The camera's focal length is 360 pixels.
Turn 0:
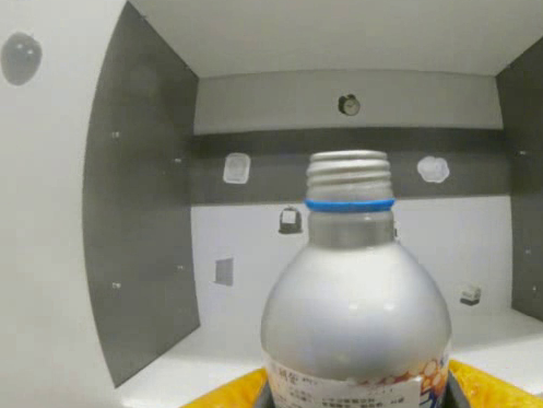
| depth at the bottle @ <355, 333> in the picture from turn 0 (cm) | 8 |
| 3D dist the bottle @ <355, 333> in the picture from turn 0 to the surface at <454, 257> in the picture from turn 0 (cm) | 43 |
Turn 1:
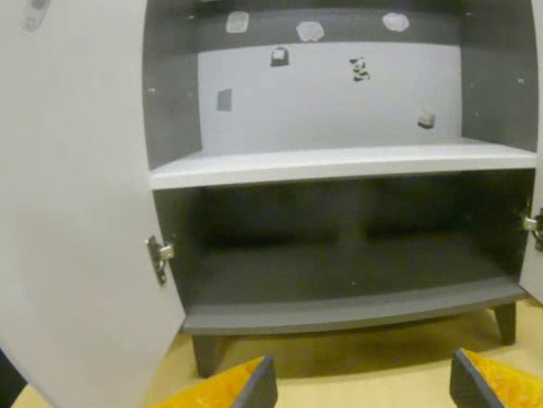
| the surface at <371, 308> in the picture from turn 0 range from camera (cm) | 8 |
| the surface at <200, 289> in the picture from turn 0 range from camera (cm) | 50 |
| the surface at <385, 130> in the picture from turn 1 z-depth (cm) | 59 |
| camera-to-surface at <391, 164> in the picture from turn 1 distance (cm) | 32 |
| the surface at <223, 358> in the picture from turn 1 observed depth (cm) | 47 |
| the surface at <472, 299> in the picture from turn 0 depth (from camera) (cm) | 43 |
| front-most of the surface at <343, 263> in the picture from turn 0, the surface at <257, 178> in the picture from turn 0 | surface at <343, 263> in the picture from turn 0 |
